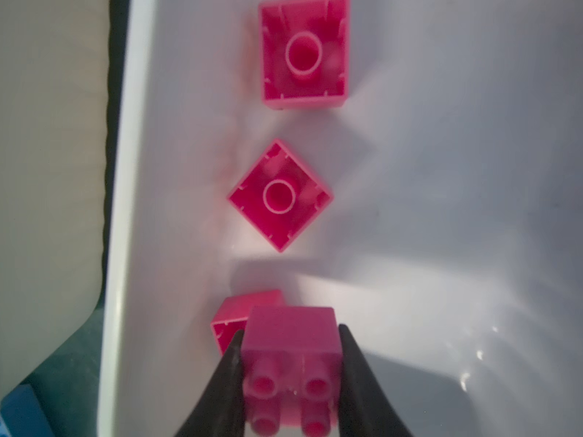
Give me the range from the camera to the pink brick located at column 289, row 374.
A) 67.3 cm B) 15.9 cm C) 7.8 cm D) 32.7 cm
Answer:
C) 7.8 cm
Give me the range from the camera to the spot at column 528, row 398.
A) 10.9 cm B) 5.2 cm
Answer:
A) 10.9 cm
Give me the range from the camera to the spot at column 276, row 93.
A) 14.1 cm B) 9.8 cm C) 6.7 cm D) 4.7 cm
Answer:
B) 9.8 cm
Give me the range from the camera to the spot at column 557, row 34.
A) 5.3 cm B) 9.0 cm
Answer:
B) 9.0 cm
